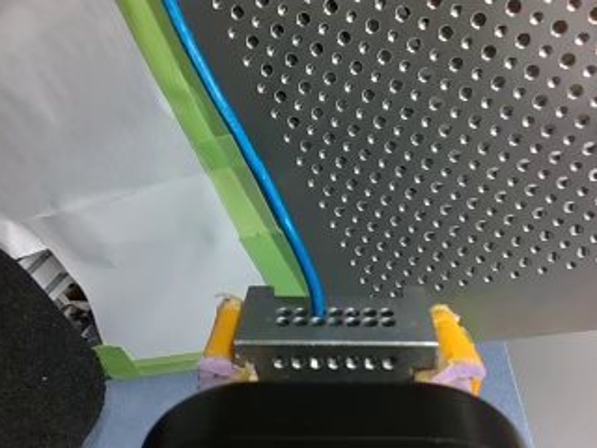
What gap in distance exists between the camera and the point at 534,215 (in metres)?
0.388

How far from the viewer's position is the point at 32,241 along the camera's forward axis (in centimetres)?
62.9

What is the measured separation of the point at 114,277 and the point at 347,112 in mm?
344

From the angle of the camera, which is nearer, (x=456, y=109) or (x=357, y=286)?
(x=456, y=109)

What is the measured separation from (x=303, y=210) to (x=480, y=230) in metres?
0.138

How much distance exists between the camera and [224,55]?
0.392m

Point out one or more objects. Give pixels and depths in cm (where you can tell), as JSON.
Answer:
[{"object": "thin blue cable", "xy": [252, 163]}, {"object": "perforated metal table", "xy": [538, 140], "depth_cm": 35.6}]

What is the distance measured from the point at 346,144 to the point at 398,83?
0.060 metres

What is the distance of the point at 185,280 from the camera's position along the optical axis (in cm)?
55.3

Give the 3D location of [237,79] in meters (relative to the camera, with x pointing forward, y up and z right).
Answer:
(0.399, 0.101, -0.042)

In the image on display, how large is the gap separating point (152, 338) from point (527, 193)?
435mm

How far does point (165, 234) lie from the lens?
0.526 meters

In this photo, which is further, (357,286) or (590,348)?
(590,348)

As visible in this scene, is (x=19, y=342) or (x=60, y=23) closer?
(x=60, y=23)

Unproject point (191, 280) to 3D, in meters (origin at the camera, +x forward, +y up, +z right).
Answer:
(0.550, -0.055, -0.104)

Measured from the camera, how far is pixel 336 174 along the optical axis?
1.390 ft

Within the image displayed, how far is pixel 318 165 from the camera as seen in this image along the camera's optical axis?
0.423 meters

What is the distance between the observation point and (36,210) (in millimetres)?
594
